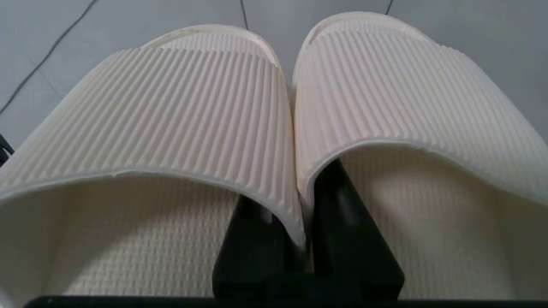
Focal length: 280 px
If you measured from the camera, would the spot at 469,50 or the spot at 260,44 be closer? spot at 260,44
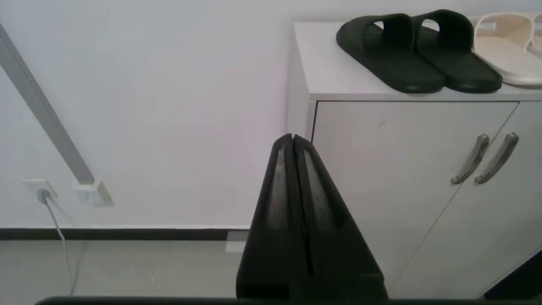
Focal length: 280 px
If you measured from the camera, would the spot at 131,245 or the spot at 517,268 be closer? spot at 517,268
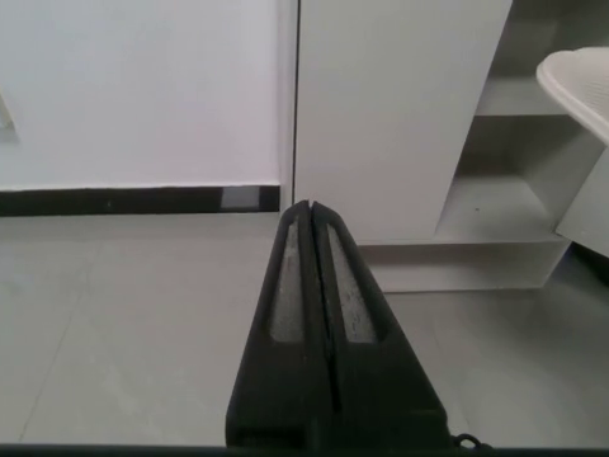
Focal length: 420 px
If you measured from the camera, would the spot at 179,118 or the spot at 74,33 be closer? spot at 74,33
